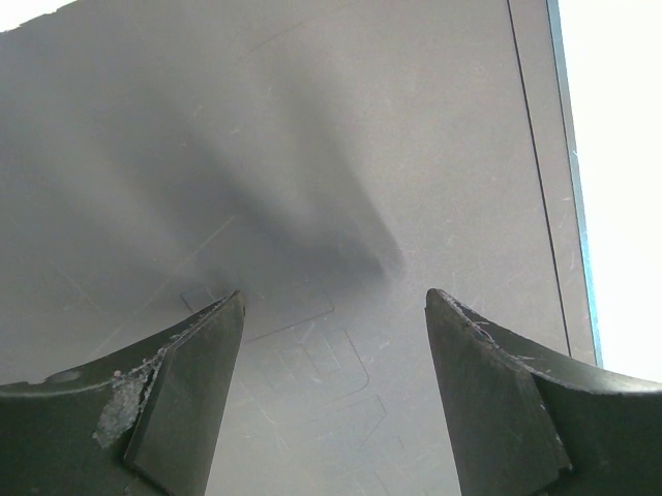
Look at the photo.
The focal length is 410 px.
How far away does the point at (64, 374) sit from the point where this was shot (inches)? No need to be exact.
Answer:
Maybe 3 inches.
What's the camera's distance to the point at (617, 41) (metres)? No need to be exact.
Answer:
Its depth is about 0.16 metres.
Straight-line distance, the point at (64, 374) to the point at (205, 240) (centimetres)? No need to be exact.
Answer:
Around 7 centimetres, point to point.
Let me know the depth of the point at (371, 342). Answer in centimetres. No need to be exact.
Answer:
18 centimetres, roughly.
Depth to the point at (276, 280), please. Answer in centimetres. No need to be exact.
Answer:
Roughly 16 centimetres.
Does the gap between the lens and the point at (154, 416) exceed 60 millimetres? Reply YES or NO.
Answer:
YES
